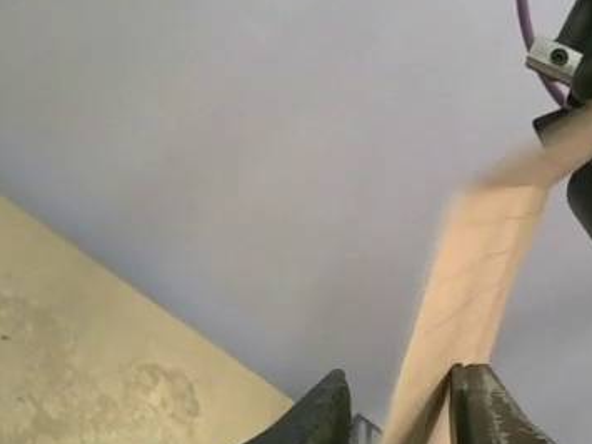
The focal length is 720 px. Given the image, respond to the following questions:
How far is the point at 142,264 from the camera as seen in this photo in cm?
83.2

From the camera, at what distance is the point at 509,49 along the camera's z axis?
68.3 centimetres

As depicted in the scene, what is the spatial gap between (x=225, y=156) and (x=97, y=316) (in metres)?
0.200

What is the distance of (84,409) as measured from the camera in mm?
643

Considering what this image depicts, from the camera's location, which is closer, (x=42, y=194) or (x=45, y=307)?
(x=45, y=307)

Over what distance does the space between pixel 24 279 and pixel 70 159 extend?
0.142 m

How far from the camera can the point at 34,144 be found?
31.09 inches

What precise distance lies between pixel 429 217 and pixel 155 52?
31.7 centimetres

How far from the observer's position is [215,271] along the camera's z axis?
0.826 m

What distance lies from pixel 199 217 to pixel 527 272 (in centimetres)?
36.6

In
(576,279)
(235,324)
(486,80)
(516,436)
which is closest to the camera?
(516,436)

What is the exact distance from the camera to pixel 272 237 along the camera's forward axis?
0.801 metres

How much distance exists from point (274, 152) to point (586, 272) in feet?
1.217

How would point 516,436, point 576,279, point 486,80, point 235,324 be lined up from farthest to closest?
point 235,324
point 576,279
point 486,80
point 516,436

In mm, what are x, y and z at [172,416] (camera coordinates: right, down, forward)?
(-112, 184, 706)

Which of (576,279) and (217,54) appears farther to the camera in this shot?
(576,279)

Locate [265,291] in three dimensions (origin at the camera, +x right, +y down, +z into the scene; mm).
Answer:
(-30, 79, 831)

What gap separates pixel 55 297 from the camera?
71.7 cm

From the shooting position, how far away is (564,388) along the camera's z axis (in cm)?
84.5

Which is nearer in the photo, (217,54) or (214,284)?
(217,54)

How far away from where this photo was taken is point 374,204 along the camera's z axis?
77.0 centimetres

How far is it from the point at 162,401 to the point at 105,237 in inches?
8.00

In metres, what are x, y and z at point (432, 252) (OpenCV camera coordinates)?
(0.153, 0.034, 0.786)
